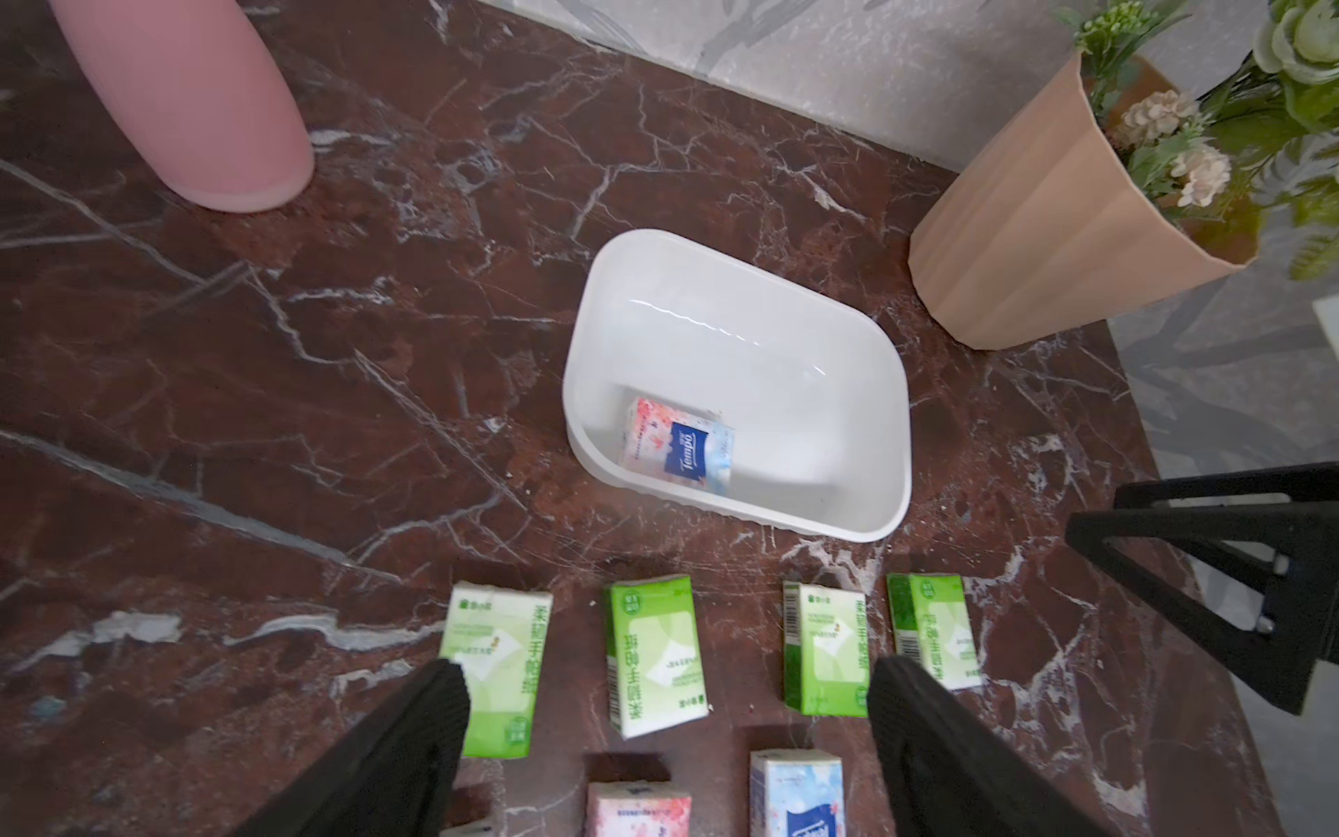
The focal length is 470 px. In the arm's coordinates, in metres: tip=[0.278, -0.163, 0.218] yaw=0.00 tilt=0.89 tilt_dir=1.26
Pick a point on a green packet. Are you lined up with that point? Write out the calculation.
Green packet: at (495, 632)
Going straight down, the gripper lands at: (550, 636)
Gap right in the picture ≈ -0.028 m
Gap up in the picture ≈ 0.003 m
Picture right, in the arm's axes = (cos(yaw), sin(yaw)) = (cos(0.00), sin(0.00)) = (1.000, 0.000)
Picture up, in the arm's axes = (-sin(yaw), cos(yaw)) = (0.000, 1.000)
Move = gap right · picture right + gap up · picture up = -0.028 · (1.000, 0.000) + 0.003 · (0.000, 1.000) = (-0.028, 0.003) m
New position = tip + move = (0.278, -0.163) + (-0.028, 0.003) = (0.250, -0.160) m
Length of the move = √((-0.028)² + 0.003²) = 0.028 m
Lined up (within 0.02 m)? 0.028 ≥ 0.02, so no
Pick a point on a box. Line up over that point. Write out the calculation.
Box: at (657, 690)
Going straight down, the gripper lands at: (550, 636)
Gap right in the picture ≈ 0.062 m
Gap up in the picture ≈ -0.027 m
Picture right, in the arm's axes = (cos(yaw), sin(yaw)) = (cos(0.00), sin(0.00)) = (1.000, 0.000)
Picture up, in the arm's axes = (-sin(yaw), cos(yaw)) = (0.000, 1.000)
Move = gap right · picture right + gap up · picture up = 0.062 · (1.000, 0.000) + (-0.027) · (0.000, 1.000) = (0.062, -0.027) m
New position = tip + move = (0.278, -0.163) + (0.062, -0.027) = (0.340, -0.190) m
Length of the move = √(0.062² + (-0.027)²) = 0.068 m
Lined up to begin with (within 0.02 m)? 0.068 ≥ 0.02, so no
